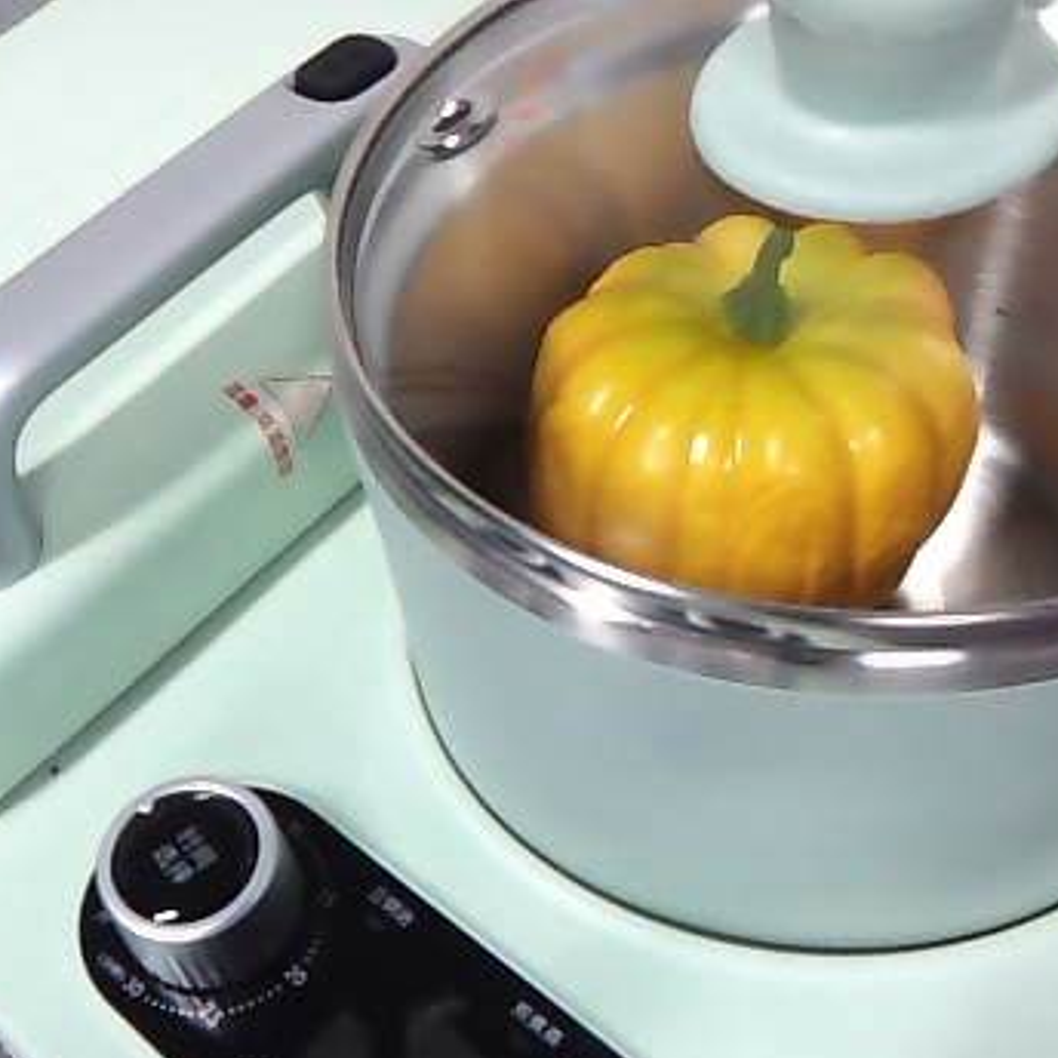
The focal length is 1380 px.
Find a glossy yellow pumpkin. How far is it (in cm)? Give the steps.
Position in the image: (758, 398)
Edges: (536, 383), (977, 430)
Span in the image = sqrt((977 - 536)^2 + (430 - 383)^2) = 443 px
Physical span ≈ 7.8 cm
Depth = focal length * physical span / span in the image = 1380 * 7.8 / 443 = 24.3 cm
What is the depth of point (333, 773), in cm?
27.0
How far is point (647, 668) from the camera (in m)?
0.180
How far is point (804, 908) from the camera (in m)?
0.224
